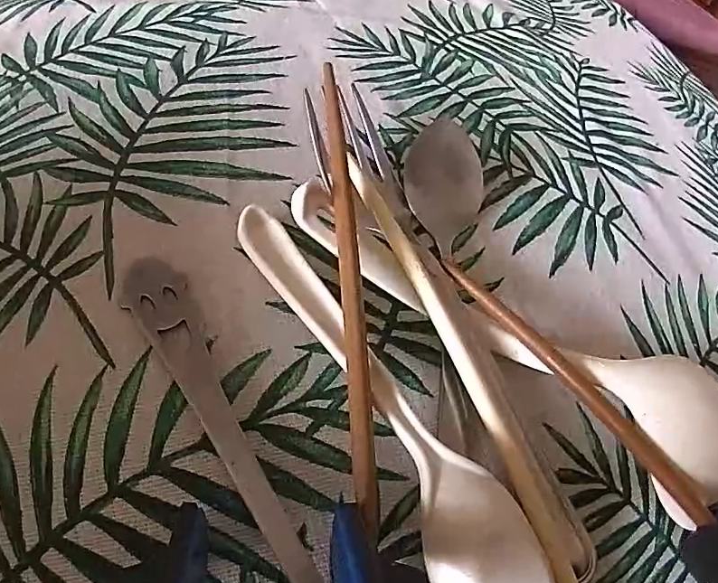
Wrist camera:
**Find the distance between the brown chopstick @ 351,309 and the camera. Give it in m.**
0.144m

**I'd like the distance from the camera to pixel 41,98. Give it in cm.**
19.2cm

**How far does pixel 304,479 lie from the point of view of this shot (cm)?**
12.9cm

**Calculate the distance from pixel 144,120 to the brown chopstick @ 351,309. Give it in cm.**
11.6cm

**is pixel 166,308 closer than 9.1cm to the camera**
No

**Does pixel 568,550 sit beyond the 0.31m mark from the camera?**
No

